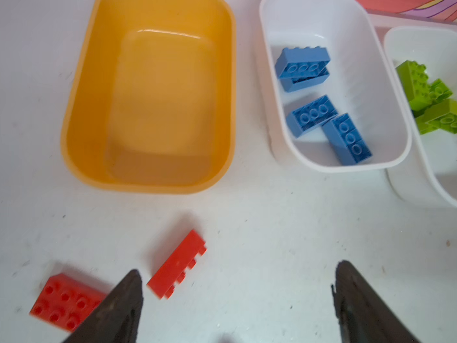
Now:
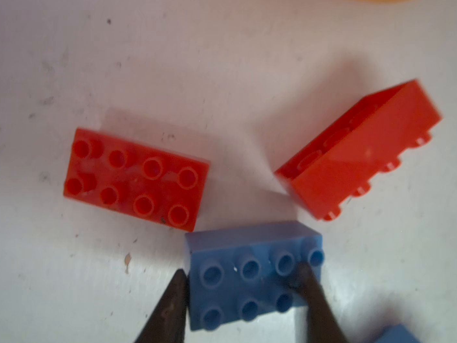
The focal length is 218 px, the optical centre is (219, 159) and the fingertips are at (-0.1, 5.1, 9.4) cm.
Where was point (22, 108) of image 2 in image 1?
[10, 270]
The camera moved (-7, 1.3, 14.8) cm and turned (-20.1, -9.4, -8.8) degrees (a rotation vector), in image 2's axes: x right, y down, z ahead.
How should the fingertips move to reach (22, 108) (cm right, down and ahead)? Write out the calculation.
In image 1: (10, 270)
Lens distortion: small
Corrected for the turn = (10, 270) rotated by (20.1, 9.4, 8.8) degrees = (76, 154)
Parallax in x = 76 - 22 = 54 px
Pixels from centre = 76 - 219 = -143 px
Depth = (focal length * move right - pixels from centre * move ahead) / parallax = (218 * (-7) - (-143) * 14.8) / 54 = (-1526 - (-2116.4)) / 54 = 590.4 / 54 = 10.9 cm
Right of the camera ≈ -9.9 cm
Down from the camera ≈ -2.4 cm
From the fingertips = (right, down, depth) - fingertips = (-9.9, -2.4, 10.9) - (-0.1, 5.1, 9.4) = (-9.8, -7.5, 1.5) cm
Would closing now pinch that exact spot? no
